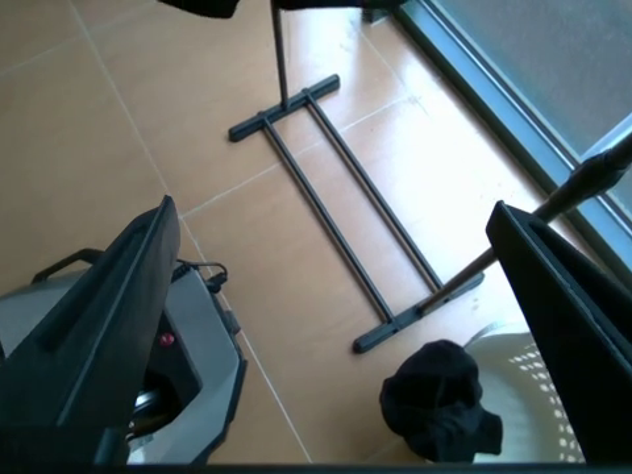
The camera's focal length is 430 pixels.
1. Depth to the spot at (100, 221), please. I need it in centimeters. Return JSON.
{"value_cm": 123.4}
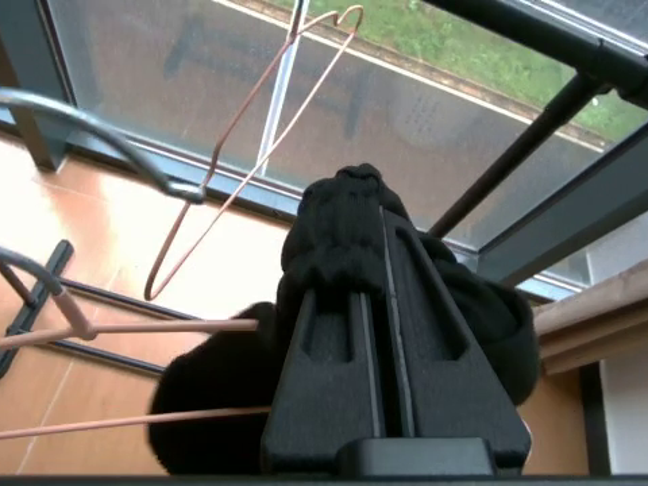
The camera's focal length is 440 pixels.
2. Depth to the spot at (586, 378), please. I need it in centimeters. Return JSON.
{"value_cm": 152.1}
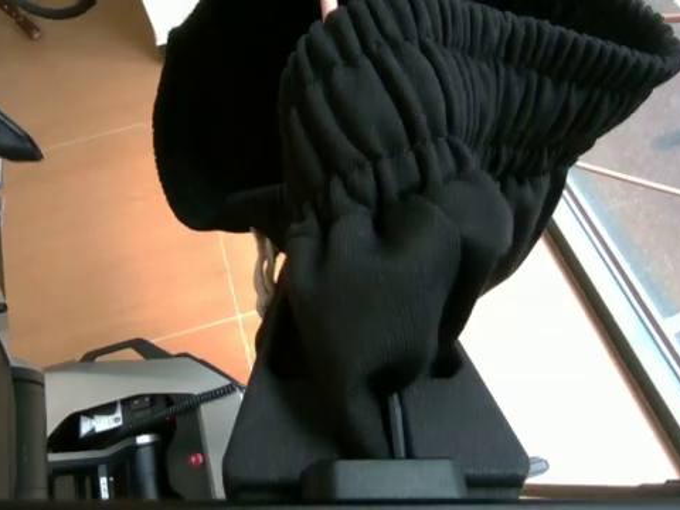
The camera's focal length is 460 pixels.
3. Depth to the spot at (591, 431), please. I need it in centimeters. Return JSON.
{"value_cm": 115.5}
